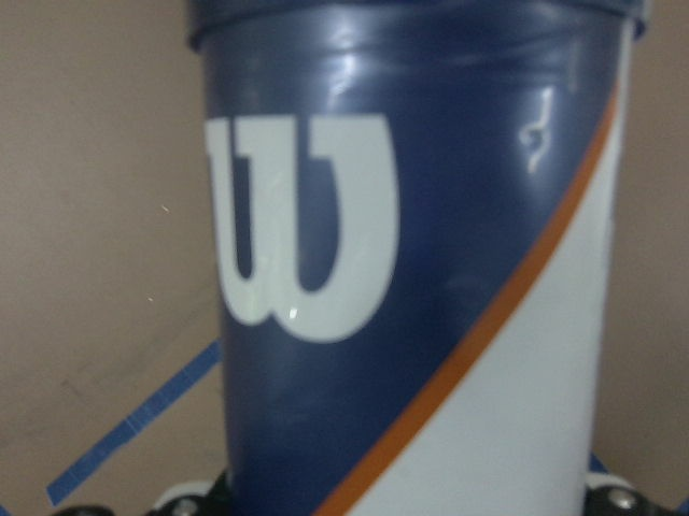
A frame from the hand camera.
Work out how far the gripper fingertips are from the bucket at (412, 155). 11.3 cm.
